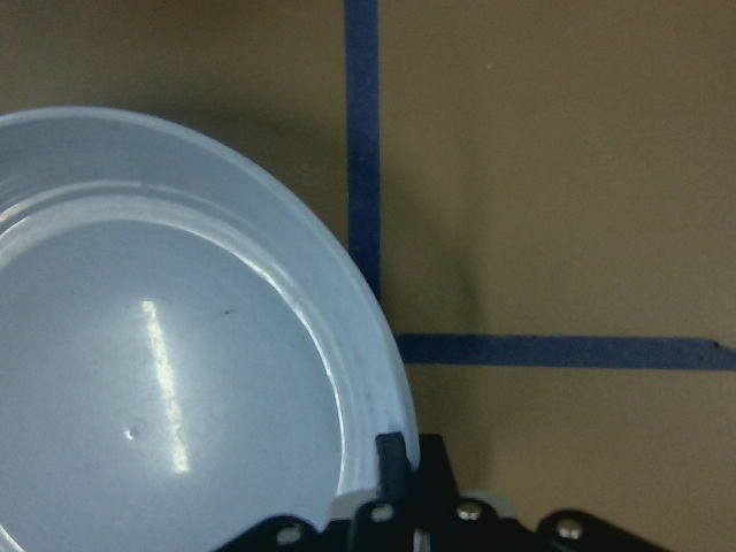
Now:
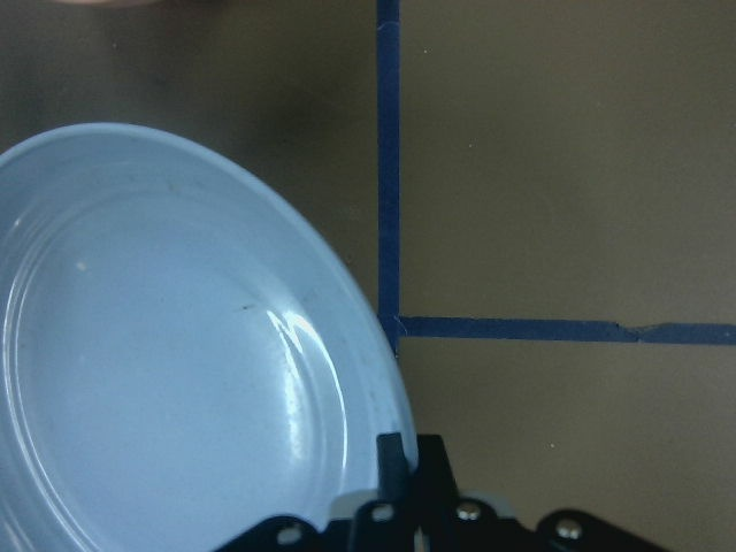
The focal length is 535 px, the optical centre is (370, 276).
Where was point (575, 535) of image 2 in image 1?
on the gripper
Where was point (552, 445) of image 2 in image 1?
hidden
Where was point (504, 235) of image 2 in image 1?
[541, 206]
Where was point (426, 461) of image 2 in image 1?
on the gripper
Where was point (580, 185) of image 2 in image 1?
[659, 127]
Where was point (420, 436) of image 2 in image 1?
on the gripper
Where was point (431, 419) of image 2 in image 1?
hidden
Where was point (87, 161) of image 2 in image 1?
out of view
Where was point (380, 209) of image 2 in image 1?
[350, 169]
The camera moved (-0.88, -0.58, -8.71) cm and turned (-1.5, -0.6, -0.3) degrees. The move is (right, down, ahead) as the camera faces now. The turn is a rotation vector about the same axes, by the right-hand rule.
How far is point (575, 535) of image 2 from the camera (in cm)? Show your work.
In image 1: it moves with the camera, so can't triangulate
Depth by eye ≈ 10.3 cm
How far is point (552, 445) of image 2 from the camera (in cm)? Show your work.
In image 1: hidden, so can't triangulate
Depth by eye ≈ 25.9 cm
